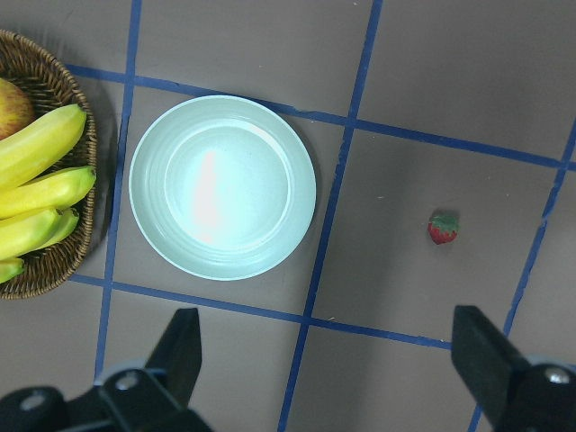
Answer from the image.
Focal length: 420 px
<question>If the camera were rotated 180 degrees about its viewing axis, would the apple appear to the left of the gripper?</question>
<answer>no</answer>
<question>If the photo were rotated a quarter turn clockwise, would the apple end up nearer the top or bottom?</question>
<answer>top</answer>
